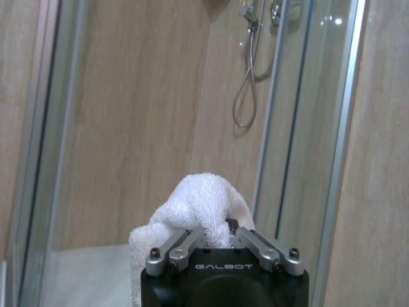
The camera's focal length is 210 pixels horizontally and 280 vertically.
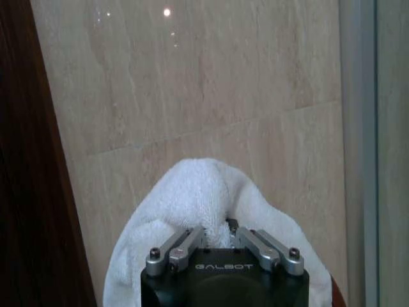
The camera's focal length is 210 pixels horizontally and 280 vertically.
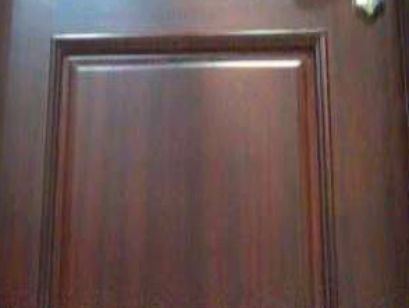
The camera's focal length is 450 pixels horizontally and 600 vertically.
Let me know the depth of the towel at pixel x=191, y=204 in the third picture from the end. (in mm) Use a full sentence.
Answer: The z-distance from the camera to the towel at pixel x=191, y=204 in the third picture from the end is 178 mm.
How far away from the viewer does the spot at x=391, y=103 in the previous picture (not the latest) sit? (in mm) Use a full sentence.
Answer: The camera is separated from the spot at x=391, y=103 in the previous picture (not the latest) by 398 mm.
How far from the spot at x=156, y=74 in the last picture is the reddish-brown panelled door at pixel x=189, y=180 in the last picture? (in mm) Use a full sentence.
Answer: The distance from the reddish-brown panelled door at pixel x=189, y=180 in the last picture to the spot at x=156, y=74 in the last picture is 146 mm.
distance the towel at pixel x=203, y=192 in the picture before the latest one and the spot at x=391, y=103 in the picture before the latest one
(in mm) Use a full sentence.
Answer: Between the towel at pixel x=203, y=192 in the picture before the latest one and the spot at x=391, y=103 in the picture before the latest one, the distance is 431 mm.
